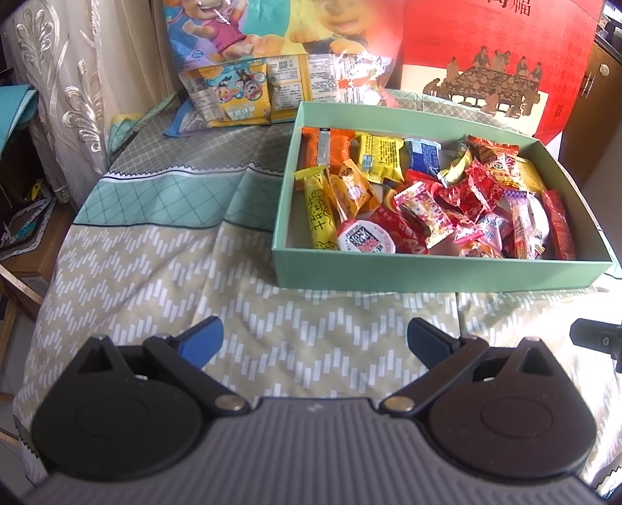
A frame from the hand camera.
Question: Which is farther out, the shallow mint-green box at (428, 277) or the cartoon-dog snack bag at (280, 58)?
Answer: cartoon-dog snack bag

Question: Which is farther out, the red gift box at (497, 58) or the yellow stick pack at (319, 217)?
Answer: red gift box

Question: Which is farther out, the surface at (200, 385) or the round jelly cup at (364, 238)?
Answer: round jelly cup at (364, 238)

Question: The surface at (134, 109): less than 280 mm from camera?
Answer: no

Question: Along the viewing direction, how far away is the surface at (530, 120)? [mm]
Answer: 459

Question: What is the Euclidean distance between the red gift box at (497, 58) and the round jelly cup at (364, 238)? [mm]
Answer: 473

